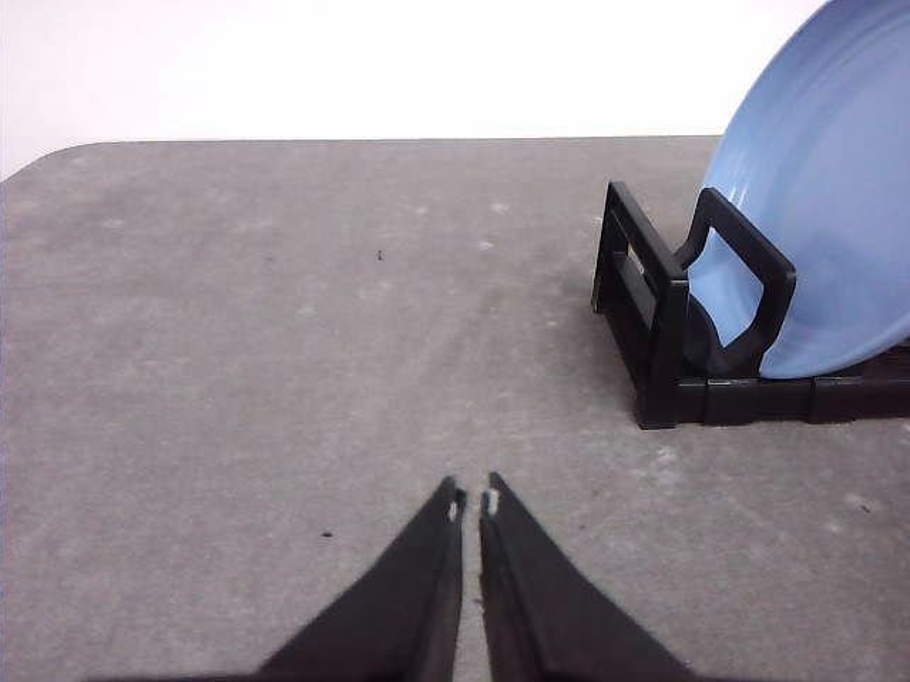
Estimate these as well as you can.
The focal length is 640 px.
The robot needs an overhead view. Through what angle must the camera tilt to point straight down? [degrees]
56 degrees
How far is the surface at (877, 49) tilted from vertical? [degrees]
9 degrees
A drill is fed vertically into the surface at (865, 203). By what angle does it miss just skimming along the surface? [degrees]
25 degrees
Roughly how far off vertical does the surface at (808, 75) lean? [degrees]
3 degrees
